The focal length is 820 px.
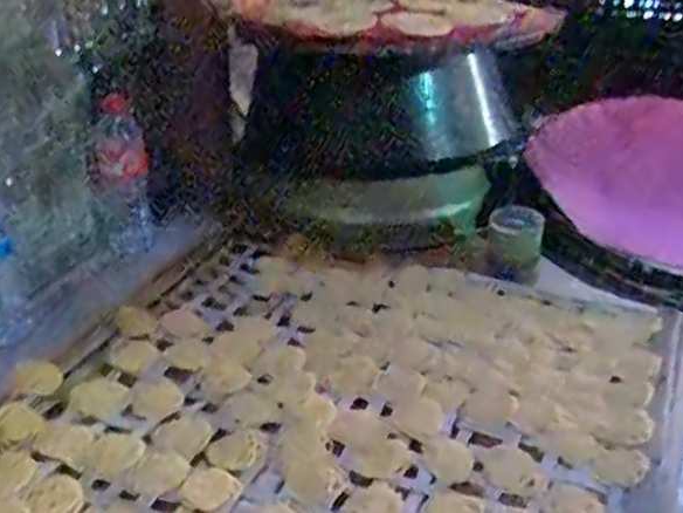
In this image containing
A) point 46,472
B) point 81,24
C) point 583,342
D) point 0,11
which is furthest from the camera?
point 81,24

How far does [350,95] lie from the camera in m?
1.052

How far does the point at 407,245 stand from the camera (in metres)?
1.055

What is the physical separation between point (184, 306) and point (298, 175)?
277 millimetres

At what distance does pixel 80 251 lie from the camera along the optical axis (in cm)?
122.1

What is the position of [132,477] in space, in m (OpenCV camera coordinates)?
(-0.179, 0.190, 0.709)

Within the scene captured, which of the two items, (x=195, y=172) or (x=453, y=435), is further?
(x=195, y=172)

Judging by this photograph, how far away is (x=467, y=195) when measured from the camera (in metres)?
1.019

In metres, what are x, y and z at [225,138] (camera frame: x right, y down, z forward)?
(-0.182, -0.184, 1.290)

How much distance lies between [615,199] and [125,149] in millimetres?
713

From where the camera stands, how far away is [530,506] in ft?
2.191

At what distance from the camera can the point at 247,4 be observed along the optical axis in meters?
1.252

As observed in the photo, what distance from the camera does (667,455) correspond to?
0.702 m

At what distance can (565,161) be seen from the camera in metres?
1.143

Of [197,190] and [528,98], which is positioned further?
[197,190]

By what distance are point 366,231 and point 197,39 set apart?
16.78 inches

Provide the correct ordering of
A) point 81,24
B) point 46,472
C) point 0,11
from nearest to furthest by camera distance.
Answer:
1. point 46,472
2. point 0,11
3. point 81,24

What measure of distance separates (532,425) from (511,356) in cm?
11.0

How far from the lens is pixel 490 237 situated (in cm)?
101.9

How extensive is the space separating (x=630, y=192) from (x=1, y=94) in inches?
33.36

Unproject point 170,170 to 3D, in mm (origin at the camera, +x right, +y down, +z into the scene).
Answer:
(-259, -130, 1244)

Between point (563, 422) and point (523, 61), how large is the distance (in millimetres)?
511
